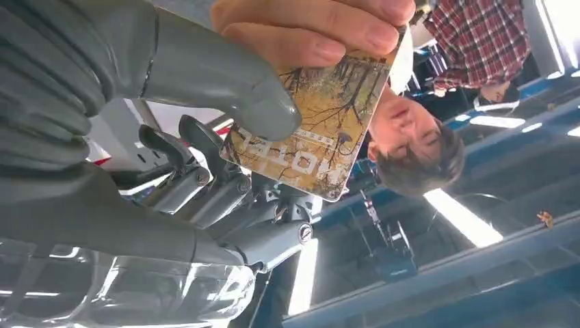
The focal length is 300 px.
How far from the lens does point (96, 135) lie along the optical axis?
48.23 inches

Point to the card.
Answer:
[318, 126]
